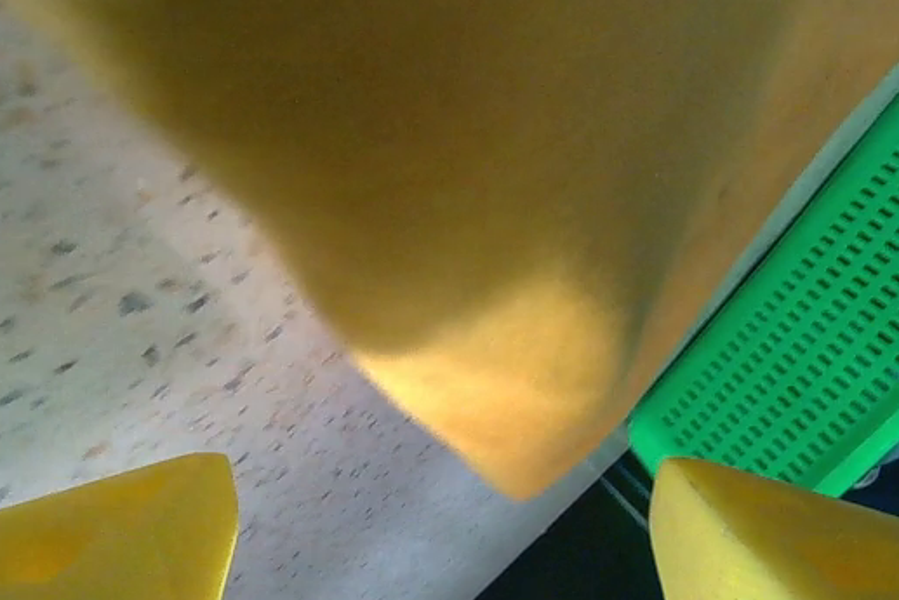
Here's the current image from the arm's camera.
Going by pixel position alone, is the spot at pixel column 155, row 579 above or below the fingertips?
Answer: below
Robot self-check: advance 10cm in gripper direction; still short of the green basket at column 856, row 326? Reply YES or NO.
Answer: YES
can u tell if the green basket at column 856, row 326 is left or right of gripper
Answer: right
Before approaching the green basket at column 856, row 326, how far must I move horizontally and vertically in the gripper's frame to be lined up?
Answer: right 19.8cm, down 10.9cm
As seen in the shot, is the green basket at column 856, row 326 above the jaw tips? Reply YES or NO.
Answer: YES
